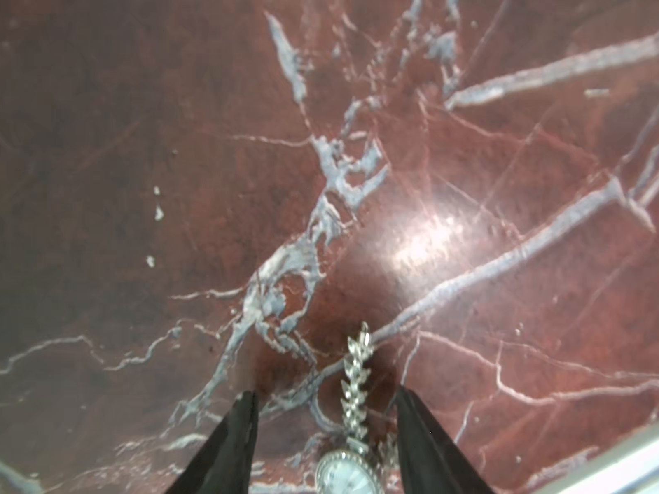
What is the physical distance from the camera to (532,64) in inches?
3.13

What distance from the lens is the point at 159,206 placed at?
0.282 feet

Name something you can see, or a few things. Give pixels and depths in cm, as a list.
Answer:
- watch (354, 385): 9.8 cm

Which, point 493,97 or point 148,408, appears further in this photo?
point 148,408

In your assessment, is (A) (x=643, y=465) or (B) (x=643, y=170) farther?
(A) (x=643, y=465)

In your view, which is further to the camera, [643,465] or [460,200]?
[643,465]

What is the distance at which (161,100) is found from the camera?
0.261 ft

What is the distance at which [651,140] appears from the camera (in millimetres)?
85

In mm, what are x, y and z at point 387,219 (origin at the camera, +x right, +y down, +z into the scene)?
(18, -8, 88)

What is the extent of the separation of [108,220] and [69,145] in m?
0.023

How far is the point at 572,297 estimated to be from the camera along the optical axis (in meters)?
0.095

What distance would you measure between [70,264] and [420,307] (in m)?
0.117

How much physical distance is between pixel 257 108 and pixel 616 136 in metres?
0.108

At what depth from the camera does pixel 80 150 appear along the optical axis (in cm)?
8.2

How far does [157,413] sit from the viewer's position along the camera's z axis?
102 millimetres

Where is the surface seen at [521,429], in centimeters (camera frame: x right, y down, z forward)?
(7.4, 6.6, 10.7)

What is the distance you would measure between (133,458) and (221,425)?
0.064m

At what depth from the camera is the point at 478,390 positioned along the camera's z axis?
0.337ft
